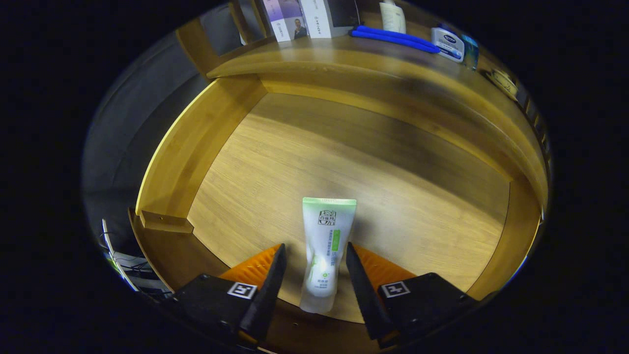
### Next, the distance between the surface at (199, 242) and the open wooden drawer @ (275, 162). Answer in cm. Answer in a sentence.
The direct distance between the surface at (199, 242) and the open wooden drawer @ (275, 162) works out to 17.8 cm.

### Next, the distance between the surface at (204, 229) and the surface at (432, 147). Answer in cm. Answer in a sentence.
The direct distance between the surface at (204, 229) and the surface at (432, 147) works out to 34.6 cm.

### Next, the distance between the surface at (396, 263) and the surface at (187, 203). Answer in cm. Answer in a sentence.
The direct distance between the surface at (396, 263) and the surface at (187, 203) works out to 30.0 cm.

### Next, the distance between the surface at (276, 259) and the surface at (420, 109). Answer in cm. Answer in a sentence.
The direct distance between the surface at (276, 259) and the surface at (420, 109) works out to 24.3 cm.

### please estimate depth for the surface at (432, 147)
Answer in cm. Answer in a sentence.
Seen from the camera, the surface at (432, 147) lies at a depth of 17.4 cm.

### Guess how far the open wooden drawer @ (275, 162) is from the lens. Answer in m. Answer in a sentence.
Relative to the camera, the open wooden drawer @ (275, 162) sits at a depth of 0.199 m.

